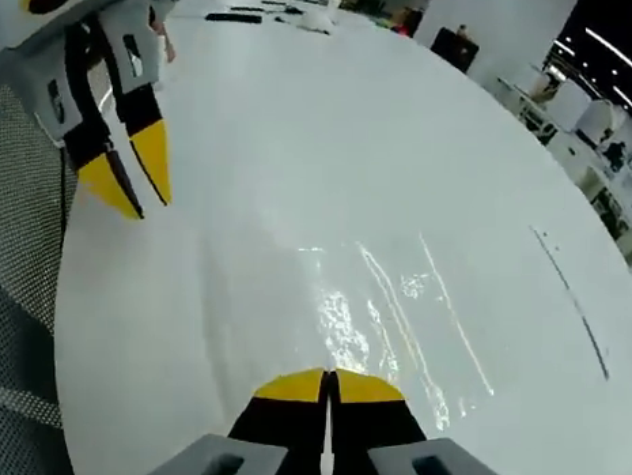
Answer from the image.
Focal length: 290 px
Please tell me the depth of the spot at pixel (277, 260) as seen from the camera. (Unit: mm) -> 216 mm
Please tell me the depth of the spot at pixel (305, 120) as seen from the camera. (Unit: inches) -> 13.7 in
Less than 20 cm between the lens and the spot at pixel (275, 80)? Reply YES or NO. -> NO
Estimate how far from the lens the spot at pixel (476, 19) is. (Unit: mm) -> 1711 mm
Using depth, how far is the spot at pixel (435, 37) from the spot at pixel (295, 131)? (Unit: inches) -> 108.1 in
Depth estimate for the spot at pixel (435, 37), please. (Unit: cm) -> 207.2 cm
